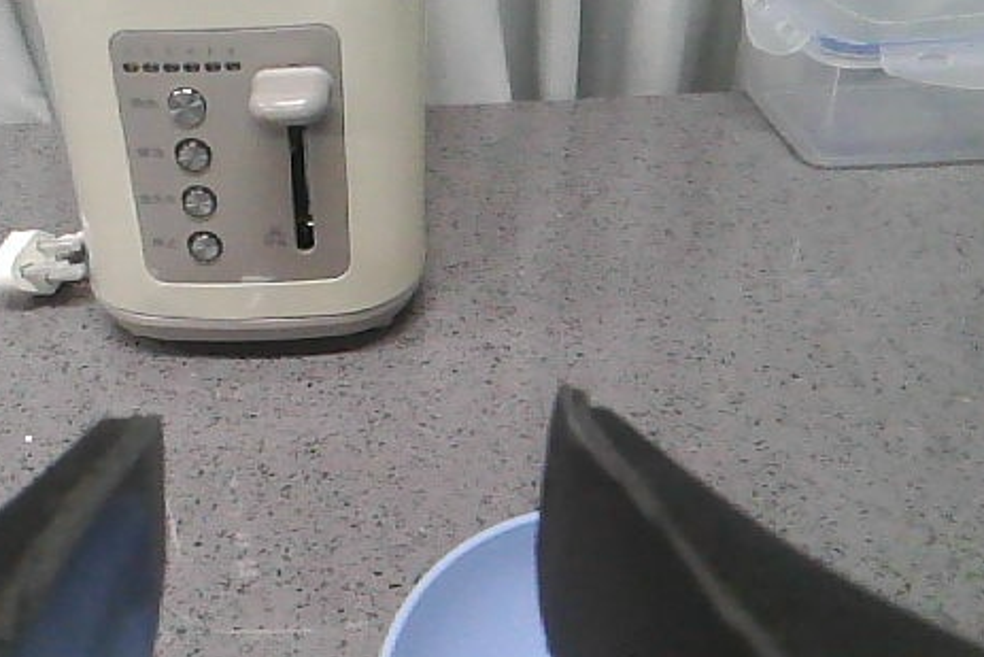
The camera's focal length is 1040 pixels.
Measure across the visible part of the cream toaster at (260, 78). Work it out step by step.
Physical size ≈ 14.2 cm
Edge pixels: (52, 88), (423, 71)
Apparent size = √((423 - 52)² + (88 - 71)²) = 371 px
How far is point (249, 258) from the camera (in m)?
0.421
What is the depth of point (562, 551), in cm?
10.9
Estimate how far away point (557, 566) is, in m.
0.111
